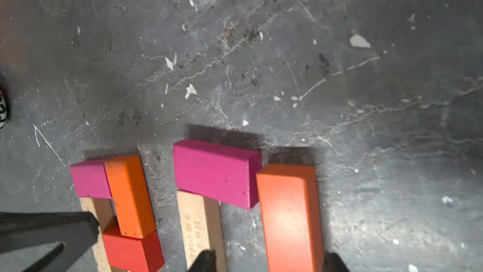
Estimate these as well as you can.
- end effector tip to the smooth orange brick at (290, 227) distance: 2 in
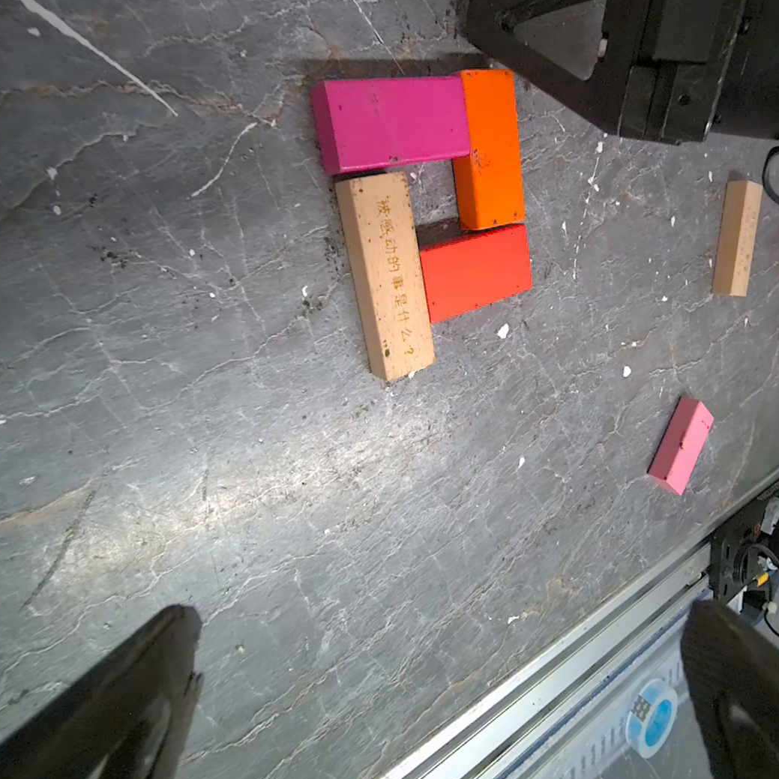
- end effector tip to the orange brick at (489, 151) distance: 7 in
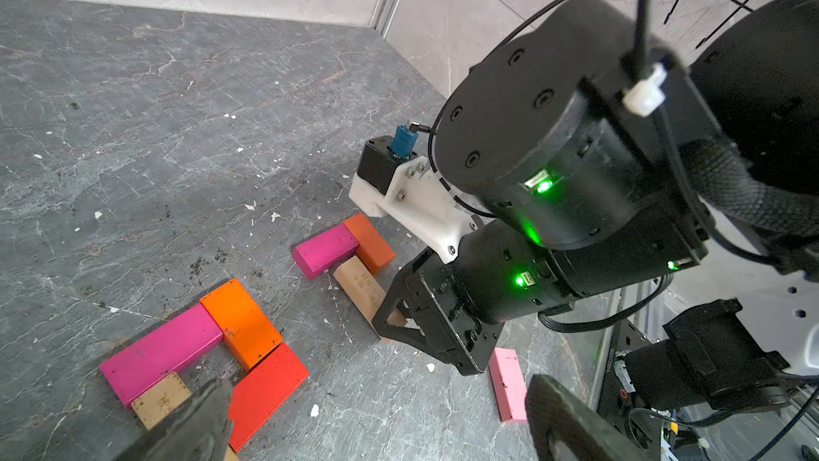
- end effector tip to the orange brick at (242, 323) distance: 6 in
